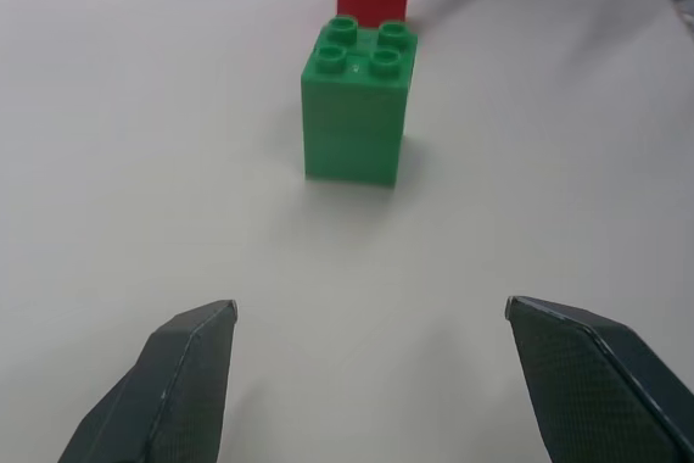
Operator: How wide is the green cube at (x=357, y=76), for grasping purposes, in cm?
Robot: Approx. 3.0 centimeters
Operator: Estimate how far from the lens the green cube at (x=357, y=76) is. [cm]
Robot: Approx. 13.8 centimeters
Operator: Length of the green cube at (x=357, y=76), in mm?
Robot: Approx. 49 millimeters
